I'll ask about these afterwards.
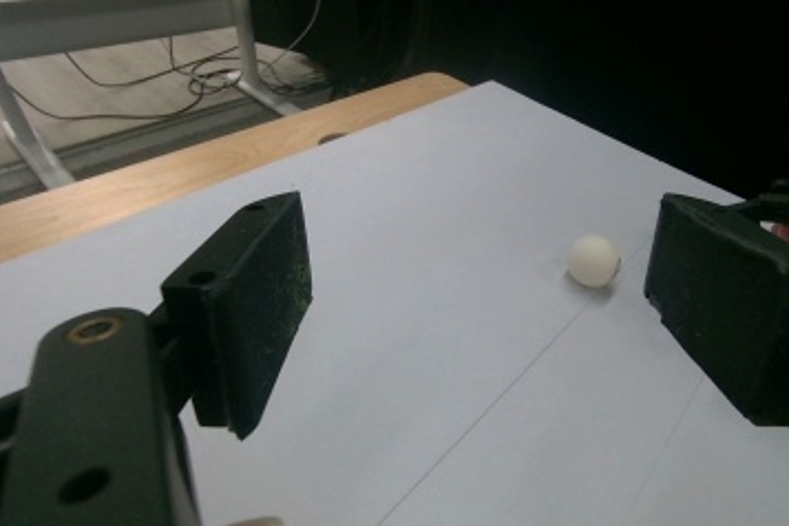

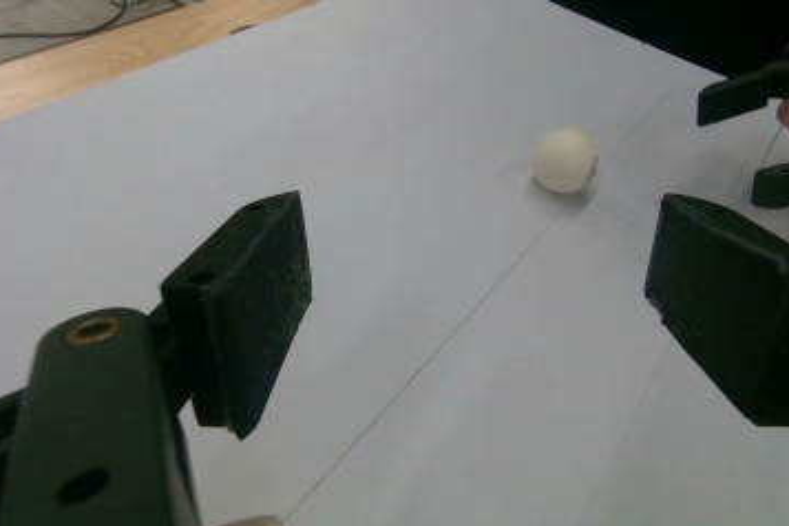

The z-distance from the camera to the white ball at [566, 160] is 11 inches.
